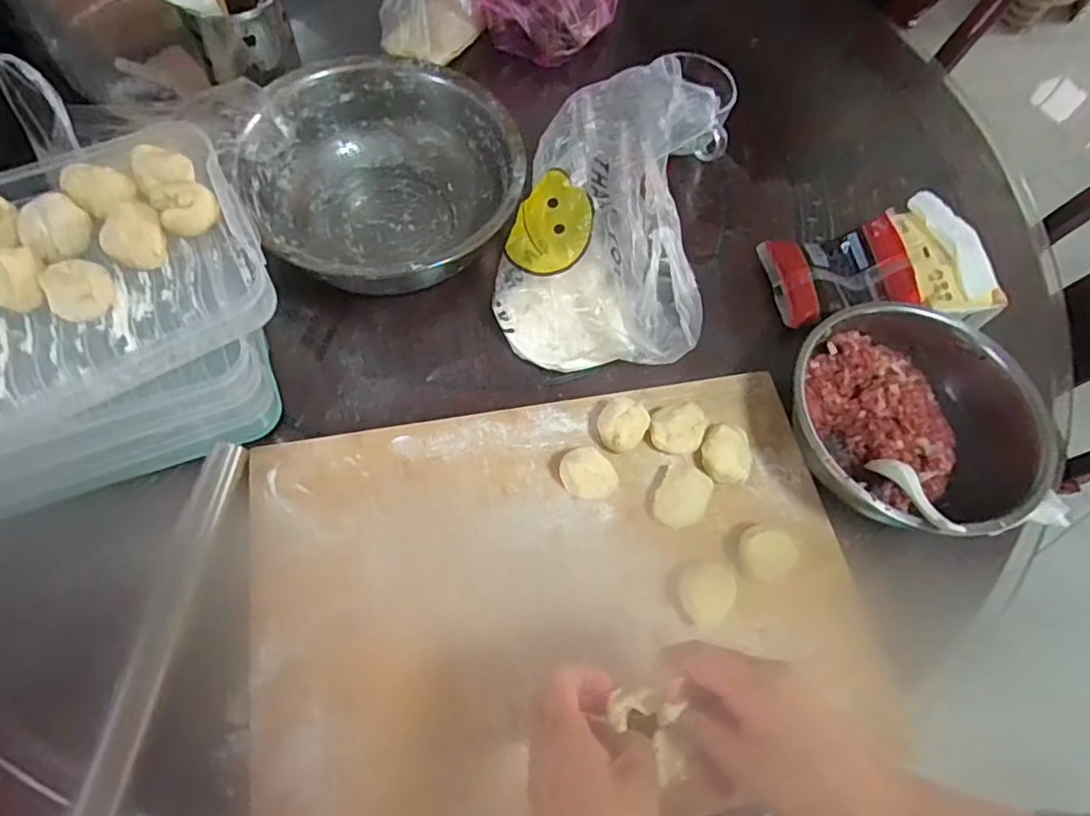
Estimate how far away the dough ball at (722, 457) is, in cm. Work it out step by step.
Opposite edges: (725, 423), (725, 483)
True size ≈ 5.5 cm
Size in pixels = 483 - 423 = 60 px
Focal length ≈ 620 px
Depth = focal length · true size / size in pixels = 620 · 5.5 / 60 = 56.8 cm
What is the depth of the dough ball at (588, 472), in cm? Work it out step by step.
Opposite edges: (558, 472), (617, 473)
True size ≈ 5.2 cm
Size in pixels = √((617 - 558)² + (473 - 472)²) = 59 px
Depth = focal length · true size / size in pixels = 620 · 5.2 / 59 = 54.6 cm
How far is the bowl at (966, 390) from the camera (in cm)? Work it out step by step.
Opposite edges: (792, 421), (1055, 421)
True size ≈ 24.4 cm
Size in pixels = 1055 - 792 = 263 px
Depth = focal length · true size / size in pixels = 620 · 24.4 / 263 = 57.5 cm
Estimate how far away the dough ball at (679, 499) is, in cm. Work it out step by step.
Opposite edges: (695, 466), (665, 525)
True size ≈ 5.9 cm
Size in pixels = √((695 - 665)² + (525 - 466)²) = 66 px
Depth = focal length · true size / size in pixels = 620 · 5.9 / 66 = 55.4 cm
